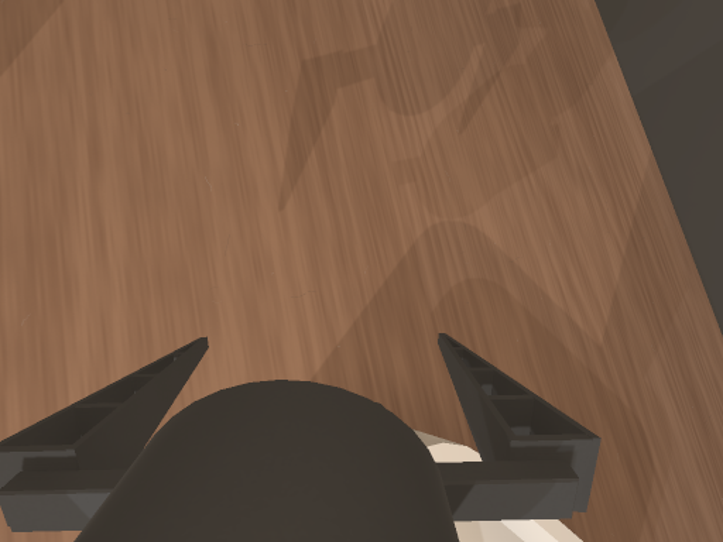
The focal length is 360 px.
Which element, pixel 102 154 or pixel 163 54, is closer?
pixel 102 154

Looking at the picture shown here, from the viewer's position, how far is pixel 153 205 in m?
0.19

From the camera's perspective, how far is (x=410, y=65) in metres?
0.28

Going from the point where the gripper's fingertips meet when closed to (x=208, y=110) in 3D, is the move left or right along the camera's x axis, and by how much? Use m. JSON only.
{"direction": "left", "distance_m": 0.075}

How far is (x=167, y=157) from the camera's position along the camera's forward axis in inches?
7.81

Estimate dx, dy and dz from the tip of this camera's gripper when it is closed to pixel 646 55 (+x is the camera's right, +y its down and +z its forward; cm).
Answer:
(38.4, -30.8, 32.2)

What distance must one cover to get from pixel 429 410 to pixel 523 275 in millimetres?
127

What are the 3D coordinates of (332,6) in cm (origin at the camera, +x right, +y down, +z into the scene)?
(-2.1, -19.6, 26.9)

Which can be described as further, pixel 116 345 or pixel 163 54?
pixel 163 54

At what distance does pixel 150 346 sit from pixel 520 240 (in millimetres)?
258

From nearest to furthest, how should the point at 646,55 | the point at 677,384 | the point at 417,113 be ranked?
the point at 417,113 < the point at 677,384 < the point at 646,55

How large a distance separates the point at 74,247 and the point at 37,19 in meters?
0.13

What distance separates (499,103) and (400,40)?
0.10 metres

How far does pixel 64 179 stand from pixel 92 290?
57 millimetres

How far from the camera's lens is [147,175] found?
19.2 centimetres

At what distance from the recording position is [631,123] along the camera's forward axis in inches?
15.24

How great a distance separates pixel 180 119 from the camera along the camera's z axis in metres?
0.21

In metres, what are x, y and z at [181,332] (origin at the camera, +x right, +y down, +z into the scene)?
(-0.090, 0.031, 0.181)

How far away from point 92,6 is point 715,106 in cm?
59.8

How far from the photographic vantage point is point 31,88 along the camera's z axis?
18.2 centimetres

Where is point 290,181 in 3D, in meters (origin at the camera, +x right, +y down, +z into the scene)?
(-0.044, -0.055, 0.222)

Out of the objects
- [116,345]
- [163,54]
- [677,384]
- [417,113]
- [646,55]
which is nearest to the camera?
[116,345]

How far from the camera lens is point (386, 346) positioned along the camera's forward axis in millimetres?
220

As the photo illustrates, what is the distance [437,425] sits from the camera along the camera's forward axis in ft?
0.72

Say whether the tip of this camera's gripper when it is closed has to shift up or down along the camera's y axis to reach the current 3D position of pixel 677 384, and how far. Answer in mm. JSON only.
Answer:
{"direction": "down", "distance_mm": 70}

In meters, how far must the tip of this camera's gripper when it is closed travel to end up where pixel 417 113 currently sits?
0.20
